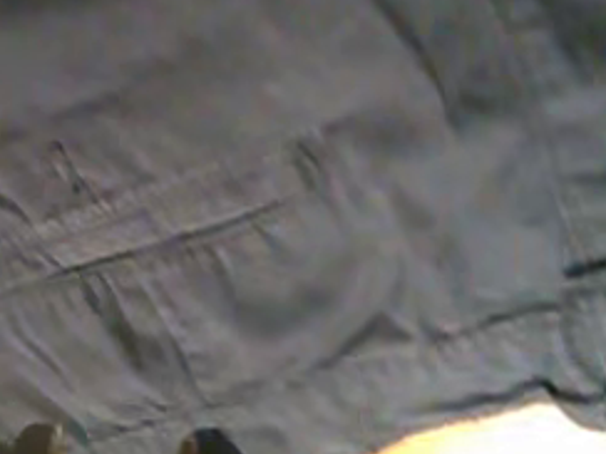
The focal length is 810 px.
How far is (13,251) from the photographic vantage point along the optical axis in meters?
0.26

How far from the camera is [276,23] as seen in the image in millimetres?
215

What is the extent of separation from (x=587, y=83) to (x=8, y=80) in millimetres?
161

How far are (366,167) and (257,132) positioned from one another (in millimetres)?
31

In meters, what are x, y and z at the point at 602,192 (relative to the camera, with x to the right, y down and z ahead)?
(0.071, -0.009, 0.216)

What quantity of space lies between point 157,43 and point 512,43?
9.2 centimetres

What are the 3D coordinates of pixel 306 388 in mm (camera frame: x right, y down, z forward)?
(0, 50, 259)

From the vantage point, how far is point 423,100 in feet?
0.71

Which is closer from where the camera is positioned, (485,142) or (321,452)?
(485,142)

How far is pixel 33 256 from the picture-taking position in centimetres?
26.2

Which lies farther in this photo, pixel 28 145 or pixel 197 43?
pixel 28 145

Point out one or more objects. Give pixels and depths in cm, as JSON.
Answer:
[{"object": "shorts", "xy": [202, 100], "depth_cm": 22.9}]

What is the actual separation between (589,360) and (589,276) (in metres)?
0.03

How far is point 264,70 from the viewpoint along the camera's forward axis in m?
0.22

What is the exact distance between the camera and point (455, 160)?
221 mm

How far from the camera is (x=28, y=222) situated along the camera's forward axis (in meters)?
0.26

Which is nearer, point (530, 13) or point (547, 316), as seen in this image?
point (530, 13)

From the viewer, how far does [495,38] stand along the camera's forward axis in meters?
0.21
